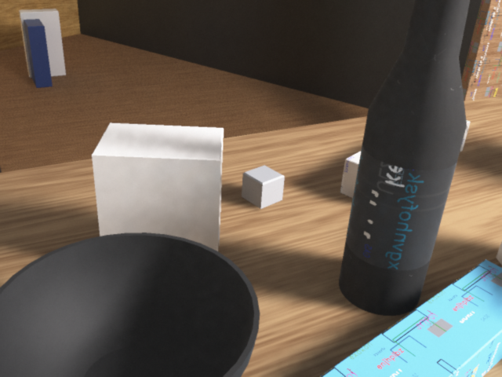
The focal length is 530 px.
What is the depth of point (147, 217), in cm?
38.2
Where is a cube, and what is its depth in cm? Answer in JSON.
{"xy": [262, 186], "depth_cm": 47.7}
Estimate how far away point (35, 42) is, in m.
3.155
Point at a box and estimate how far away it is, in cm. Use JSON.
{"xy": [160, 181], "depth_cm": 36.7}
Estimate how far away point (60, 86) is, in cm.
333.8
